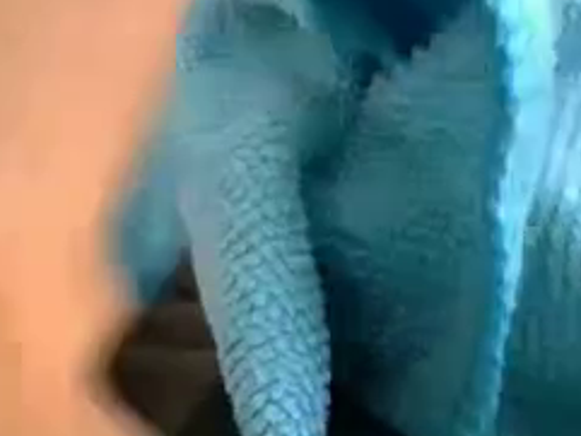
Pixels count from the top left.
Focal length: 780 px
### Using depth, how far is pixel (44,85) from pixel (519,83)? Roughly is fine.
From pixel (44,85) to pixel (519,83) it is 15 cm.

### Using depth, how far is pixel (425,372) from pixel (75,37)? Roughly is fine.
From pixel (425,372) to pixel (75,37) it is 16 cm.

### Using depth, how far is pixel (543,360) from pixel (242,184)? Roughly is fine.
From pixel (543,360) to pixel (242,184) it is 4 cm.

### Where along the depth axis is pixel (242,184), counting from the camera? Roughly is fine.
The range from the camera to pixel (242,184) is 9 cm.

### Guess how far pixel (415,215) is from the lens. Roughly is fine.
From the viewpoint of this photo, pixel (415,215) is 9 cm away.

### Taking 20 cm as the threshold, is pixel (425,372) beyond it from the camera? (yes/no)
no

